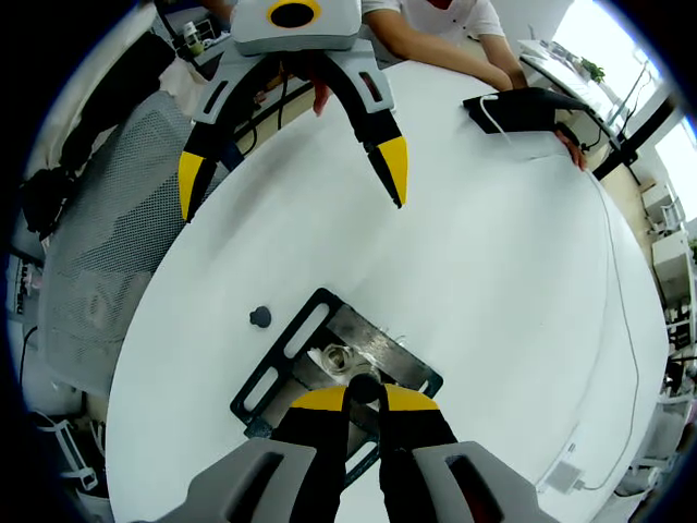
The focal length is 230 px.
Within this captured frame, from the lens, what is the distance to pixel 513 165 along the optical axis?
9.40 inches

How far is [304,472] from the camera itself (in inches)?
1.69

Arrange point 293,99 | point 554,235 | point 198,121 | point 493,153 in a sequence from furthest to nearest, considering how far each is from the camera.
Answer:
point 293,99 > point 493,153 > point 554,235 > point 198,121

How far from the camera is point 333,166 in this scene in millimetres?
229

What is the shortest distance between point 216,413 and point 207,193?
258 millimetres

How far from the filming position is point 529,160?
0.243 m

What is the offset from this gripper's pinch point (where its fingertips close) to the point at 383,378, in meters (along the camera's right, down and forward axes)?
(0.012, 0.006, 0.017)

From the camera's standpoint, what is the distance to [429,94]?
0.268 metres

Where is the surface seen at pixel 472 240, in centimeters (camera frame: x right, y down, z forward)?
(11.4, -3.7, 21.1)

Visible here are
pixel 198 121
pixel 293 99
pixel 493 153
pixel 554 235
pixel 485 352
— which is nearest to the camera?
pixel 198 121

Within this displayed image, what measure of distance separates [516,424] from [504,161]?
0.324m

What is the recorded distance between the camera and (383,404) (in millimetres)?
93

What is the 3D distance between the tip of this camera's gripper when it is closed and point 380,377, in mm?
21

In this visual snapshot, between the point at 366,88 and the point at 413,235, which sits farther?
the point at 413,235

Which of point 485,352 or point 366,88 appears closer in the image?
point 366,88

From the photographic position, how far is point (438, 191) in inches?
8.79

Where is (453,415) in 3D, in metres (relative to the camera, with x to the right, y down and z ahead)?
(0.088, 0.129, 0.174)

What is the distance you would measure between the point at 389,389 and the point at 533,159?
373 mm

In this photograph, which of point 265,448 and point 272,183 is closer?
point 265,448

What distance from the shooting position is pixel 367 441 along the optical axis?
0.505 ft

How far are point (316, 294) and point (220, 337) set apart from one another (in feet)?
0.347

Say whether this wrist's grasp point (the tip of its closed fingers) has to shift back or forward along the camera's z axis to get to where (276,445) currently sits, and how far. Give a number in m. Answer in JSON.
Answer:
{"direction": "back", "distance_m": 0.073}

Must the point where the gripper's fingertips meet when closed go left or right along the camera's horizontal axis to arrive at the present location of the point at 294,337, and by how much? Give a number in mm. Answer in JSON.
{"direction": "left", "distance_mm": 59}

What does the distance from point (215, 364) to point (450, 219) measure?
275 millimetres

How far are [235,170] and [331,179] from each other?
0.408ft

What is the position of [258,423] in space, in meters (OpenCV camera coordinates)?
(-0.083, 0.121, 0.150)

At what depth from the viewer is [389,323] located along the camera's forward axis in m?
0.193
